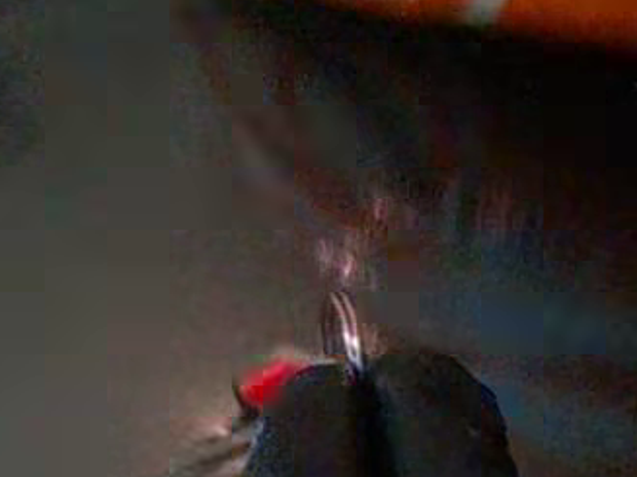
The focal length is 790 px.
**Question:** What is the depth value of the point at column 224, row 431?
a: 13.6 centimeters b: 6.0 centimeters c: 20.6 centimeters d: 9.0 centimeters
**Answer:** a

**Question:** For this image, is the camera closer to the point at column 110, row 300 or not, when compared with the point at column 193, row 18?
a: Yes b: No
**Answer:** a

**Question:** I'm wondering how far the point at column 396, row 2 is from the point at column 193, row 18.
a: 3.1 centimeters b: 5.0 centimeters
**Answer:** b

**Question:** Need depth of the point at column 147, row 49 from the camera.
a: 18.5 centimeters b: 32.2 centimeters c: 56.1 centimeters
**Answer:** a

